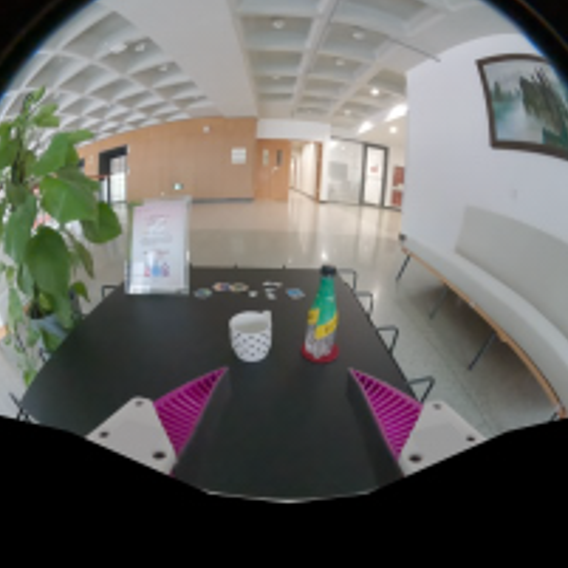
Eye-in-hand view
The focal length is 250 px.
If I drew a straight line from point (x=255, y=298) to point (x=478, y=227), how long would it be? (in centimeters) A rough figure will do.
196
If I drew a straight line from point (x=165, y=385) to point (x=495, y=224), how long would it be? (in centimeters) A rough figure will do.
220
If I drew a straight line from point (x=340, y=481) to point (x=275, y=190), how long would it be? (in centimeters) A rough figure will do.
827
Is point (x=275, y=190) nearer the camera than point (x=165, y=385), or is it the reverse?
point (x=165, y=385)
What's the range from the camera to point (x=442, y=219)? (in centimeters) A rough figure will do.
242
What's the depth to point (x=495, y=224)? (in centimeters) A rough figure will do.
133
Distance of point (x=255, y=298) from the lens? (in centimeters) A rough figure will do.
80
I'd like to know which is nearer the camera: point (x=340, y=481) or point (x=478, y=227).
point (x=340, y=481)
